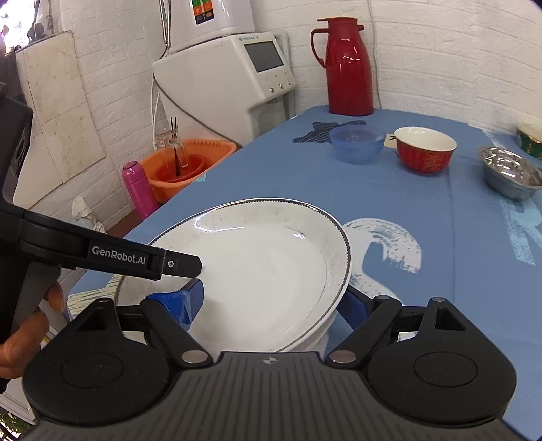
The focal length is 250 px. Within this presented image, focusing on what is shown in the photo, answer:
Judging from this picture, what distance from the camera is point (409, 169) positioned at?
37.3cm

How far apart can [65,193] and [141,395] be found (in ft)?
3.084

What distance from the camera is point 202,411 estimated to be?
3.7cm

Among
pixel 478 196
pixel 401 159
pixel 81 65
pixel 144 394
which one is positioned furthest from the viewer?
pixel 81 65

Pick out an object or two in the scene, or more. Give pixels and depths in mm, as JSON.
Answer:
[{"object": "red jug", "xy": [347, 68], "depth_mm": 583}]

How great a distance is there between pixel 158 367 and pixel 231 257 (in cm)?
11.3

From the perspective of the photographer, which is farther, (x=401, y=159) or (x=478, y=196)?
(x=401, y=159)

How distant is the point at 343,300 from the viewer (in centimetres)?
11.9

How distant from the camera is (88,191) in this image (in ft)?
2.438

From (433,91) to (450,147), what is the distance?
1.342ft

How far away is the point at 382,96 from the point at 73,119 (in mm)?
1034

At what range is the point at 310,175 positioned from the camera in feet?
1.310

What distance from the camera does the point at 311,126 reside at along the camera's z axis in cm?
59.8

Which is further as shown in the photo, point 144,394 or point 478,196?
point 478,196

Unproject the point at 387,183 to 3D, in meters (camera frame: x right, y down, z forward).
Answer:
(0.173, -0.056, 0.348)

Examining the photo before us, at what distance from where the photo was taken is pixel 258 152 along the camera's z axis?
20.03 inches

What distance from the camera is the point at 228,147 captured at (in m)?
0.777

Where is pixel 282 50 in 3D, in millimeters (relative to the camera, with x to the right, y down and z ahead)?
(36, -580, 718)
